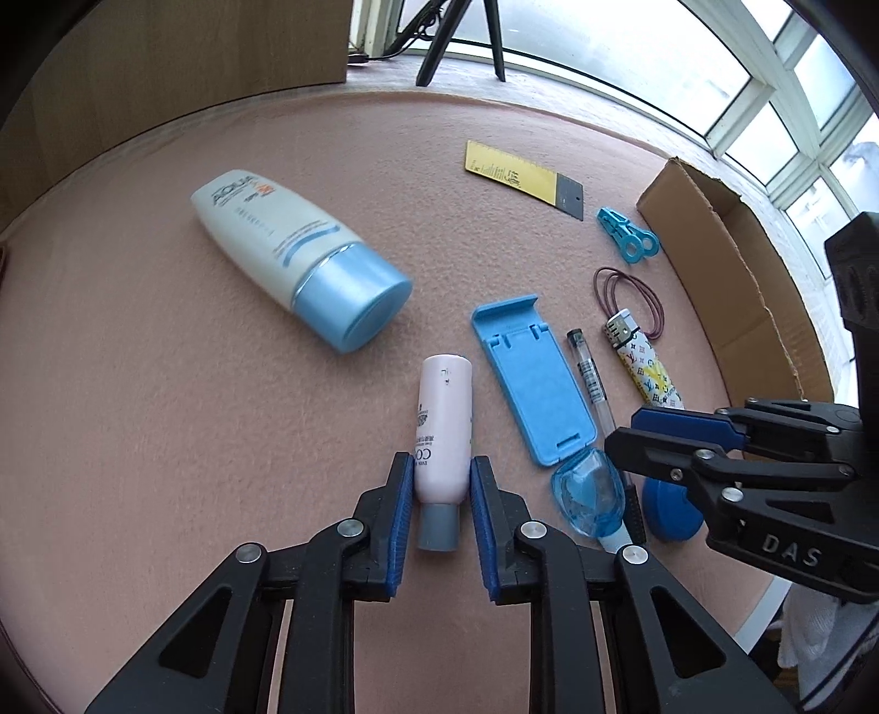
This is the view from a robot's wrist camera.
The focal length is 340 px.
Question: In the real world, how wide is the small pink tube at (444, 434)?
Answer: 2.0 centimeters

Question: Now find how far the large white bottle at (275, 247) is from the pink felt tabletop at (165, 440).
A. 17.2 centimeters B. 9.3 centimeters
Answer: B

